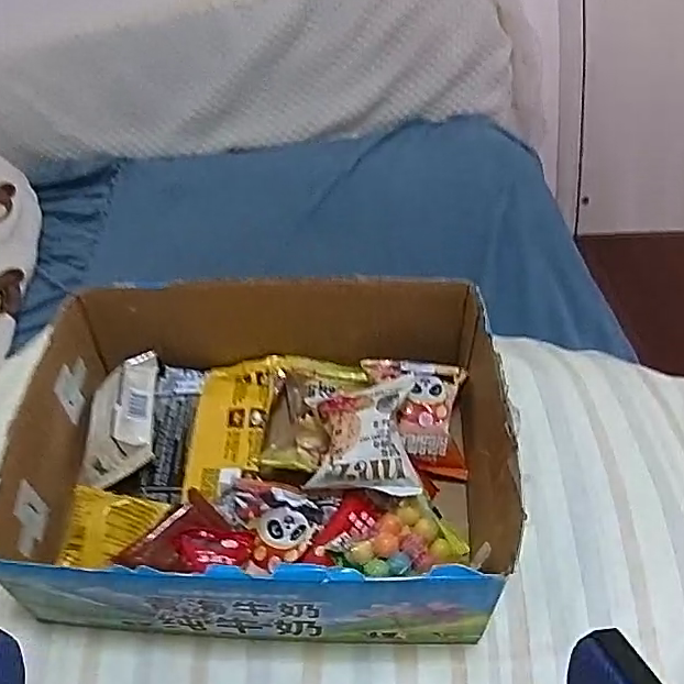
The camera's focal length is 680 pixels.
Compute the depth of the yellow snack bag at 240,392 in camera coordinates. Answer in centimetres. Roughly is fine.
52
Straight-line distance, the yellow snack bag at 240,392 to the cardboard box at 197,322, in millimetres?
67
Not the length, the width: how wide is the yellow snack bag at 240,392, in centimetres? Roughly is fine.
6
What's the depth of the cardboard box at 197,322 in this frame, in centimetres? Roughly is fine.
53
